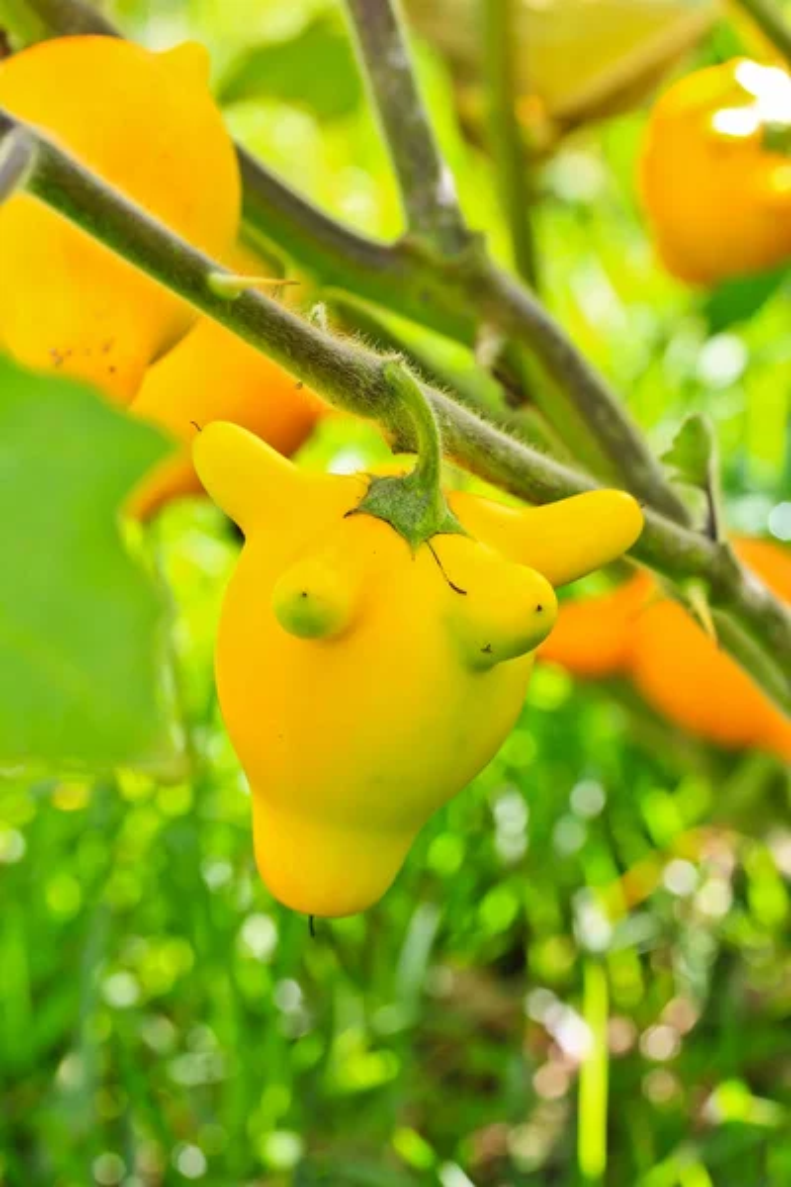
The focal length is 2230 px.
Can you tell how far the green calyx seen at (418, 485) is from the camera? In metres, please. No need to be exact. 0.28
Between point (226, 289) and point (107, 659), what's closest to the camera? point (107, 659)
Depth estimate for the nipple-shaped protrusion seen at (556, 531), please. In metres, please. No need to be exact. 0.29
